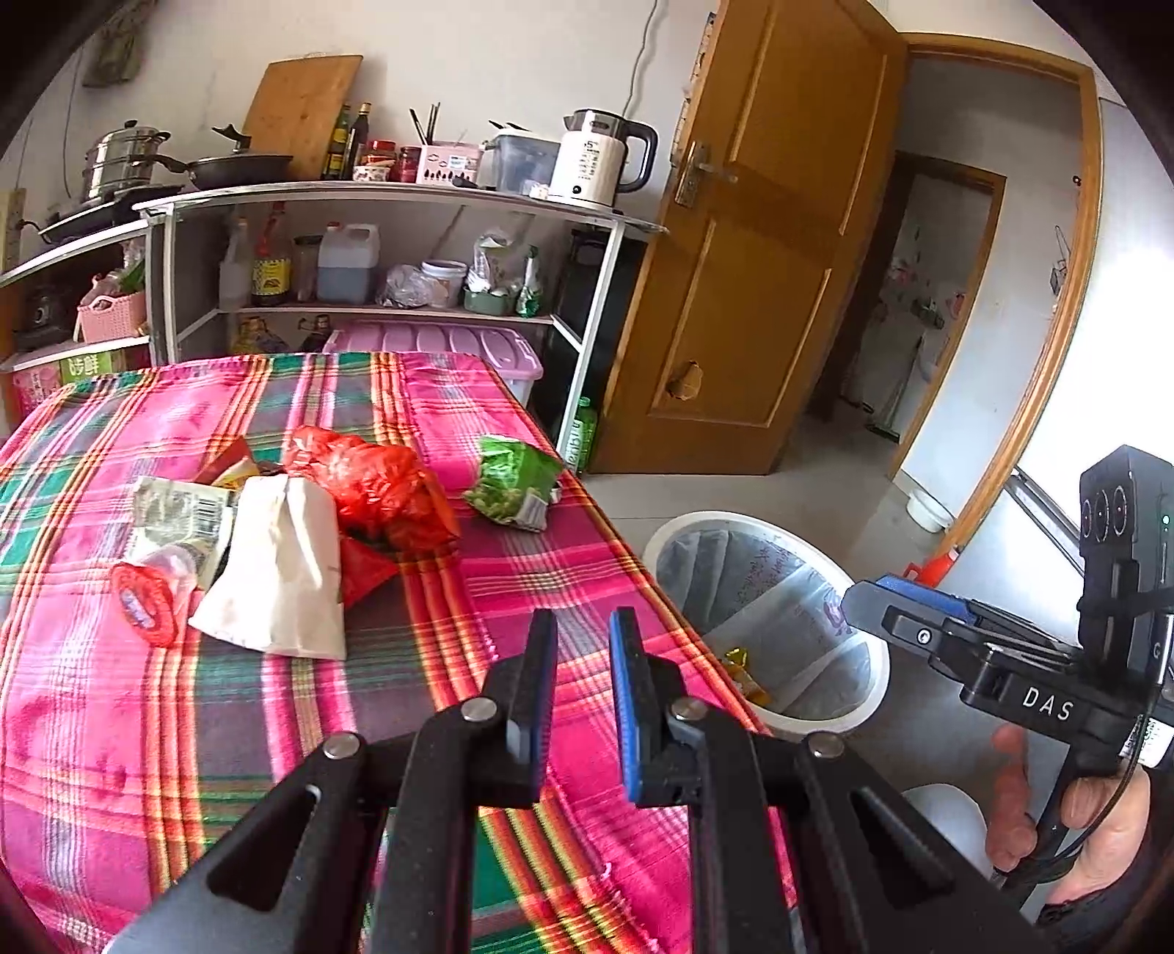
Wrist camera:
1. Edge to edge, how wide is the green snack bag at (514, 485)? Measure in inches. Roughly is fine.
Approximately 2 inches.
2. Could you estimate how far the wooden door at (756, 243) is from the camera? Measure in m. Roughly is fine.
Roughly 1.03 meters from the viewpoint.
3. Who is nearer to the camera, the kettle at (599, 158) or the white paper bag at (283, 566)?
The white paper bag, I think.
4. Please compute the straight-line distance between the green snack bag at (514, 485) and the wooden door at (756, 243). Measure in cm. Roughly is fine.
Around 116 centimeters.
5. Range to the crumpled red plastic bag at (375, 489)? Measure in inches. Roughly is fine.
Estimated at 8 inches.
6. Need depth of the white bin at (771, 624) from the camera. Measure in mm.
About 444 millimeters from the camera.
